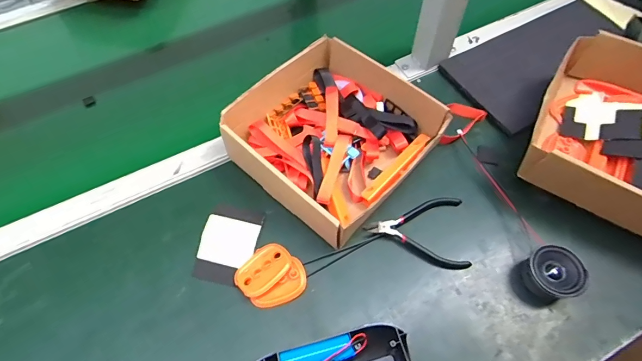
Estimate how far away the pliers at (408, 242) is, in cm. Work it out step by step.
Opposite edges: (364, 228), (472, 264)
True size parallel to the image plane ~ 12.8 cm
Size in pixels = sqrt((472 - 364)**2 + (264 - 228)**2) = 114 px
Focal length ~ 380 px
Depth = focal length * true size / size in pixels = 380 * 12.8 / 114 = 42.7 cm
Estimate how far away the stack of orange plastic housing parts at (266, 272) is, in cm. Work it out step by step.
Opposite edges: (296, 257), (251, 303)
True size parallel to the image plane ~ 7.0 cm
Size in pixels = sqrt((296 - 251)**2 + (303 - 257)**2) = 64 px
Depth = focal length * true size / size in pixels = 380 * 7.0 / 64 = 41.6 cm
